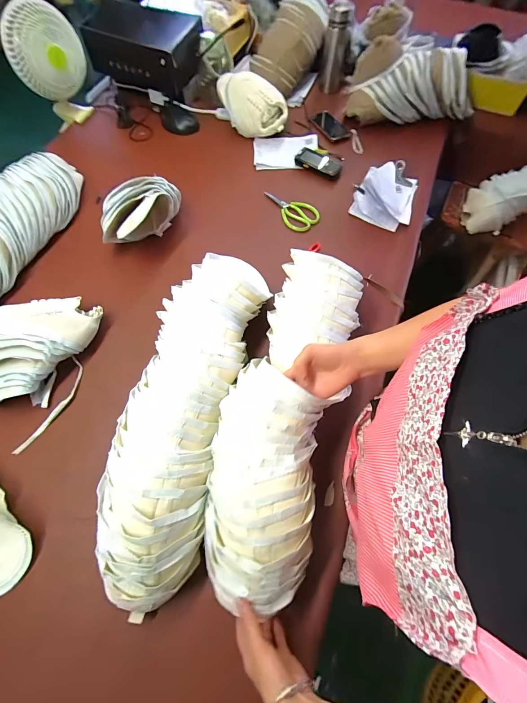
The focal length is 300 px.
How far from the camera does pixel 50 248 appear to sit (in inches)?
32.73

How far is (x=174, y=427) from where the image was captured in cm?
49.1

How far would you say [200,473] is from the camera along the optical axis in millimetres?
500

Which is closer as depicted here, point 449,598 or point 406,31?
point 449,598

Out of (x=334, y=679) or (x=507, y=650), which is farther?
(x=334, y=679)

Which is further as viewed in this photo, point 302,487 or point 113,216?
point 113,216

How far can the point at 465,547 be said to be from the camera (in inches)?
7.41

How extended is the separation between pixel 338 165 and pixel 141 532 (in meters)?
1.047

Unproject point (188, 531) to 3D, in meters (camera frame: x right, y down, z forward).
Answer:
(-0.118, 0.283, 0.477)

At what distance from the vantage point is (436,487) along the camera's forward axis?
0.216m

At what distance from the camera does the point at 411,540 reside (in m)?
0.227

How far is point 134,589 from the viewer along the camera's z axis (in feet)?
1.463

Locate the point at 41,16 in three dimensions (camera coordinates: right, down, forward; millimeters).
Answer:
(-611, -922, 836)

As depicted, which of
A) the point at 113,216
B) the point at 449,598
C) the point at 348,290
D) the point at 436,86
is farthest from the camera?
the point at 436,86

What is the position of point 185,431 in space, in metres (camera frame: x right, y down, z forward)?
(-0.128, 0.132, 0.500)

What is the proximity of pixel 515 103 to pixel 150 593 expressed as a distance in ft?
5.639

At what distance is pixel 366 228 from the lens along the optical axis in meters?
0.876

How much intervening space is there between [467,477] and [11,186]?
1050 millimetres

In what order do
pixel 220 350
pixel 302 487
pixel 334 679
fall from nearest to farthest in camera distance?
pixel 302 487 → pixel 220 350 → pixel 334 679

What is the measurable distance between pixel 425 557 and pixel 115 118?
1.400 m

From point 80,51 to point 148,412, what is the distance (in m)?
1.181

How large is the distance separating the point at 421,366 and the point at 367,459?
167 millimetres

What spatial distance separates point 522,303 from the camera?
0.226 metres
